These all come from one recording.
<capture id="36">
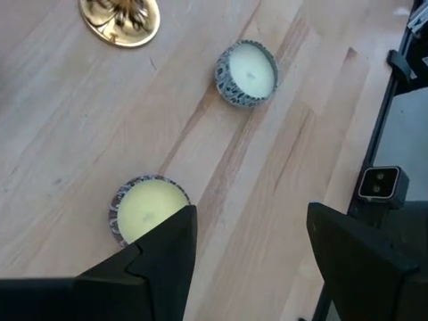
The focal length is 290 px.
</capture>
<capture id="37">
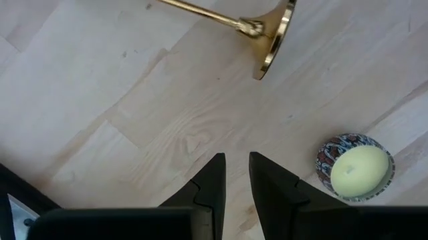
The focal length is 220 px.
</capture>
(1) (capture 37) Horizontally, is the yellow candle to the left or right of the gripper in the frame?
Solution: Right.
